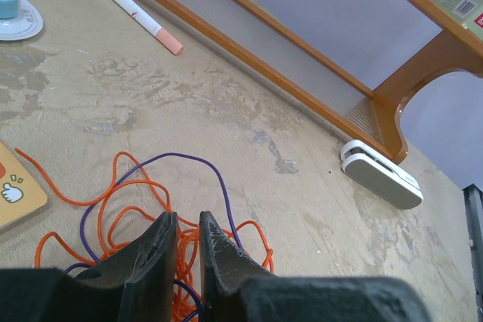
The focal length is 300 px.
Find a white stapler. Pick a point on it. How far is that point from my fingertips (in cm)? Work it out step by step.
Where the fingertips would meet: at (187, 218), depth ≈ 14.8 cm
White stapler: at (367, 166), depth ≈ 32.5 cm
Ahead = object depth − fingertip depth = 32.5 − 14.8 = 17.7 cm
Right of the fingertips ≈ 19.0 cm
Down from the fingertips ≈ -2.6 cm
Distance = √(ahead² + right² + down²) = √(17.7² + 19.0² + (-2.6)²) = 26.1 cm
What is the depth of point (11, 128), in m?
0.176
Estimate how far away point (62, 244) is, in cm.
15.2
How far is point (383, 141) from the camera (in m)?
0.406
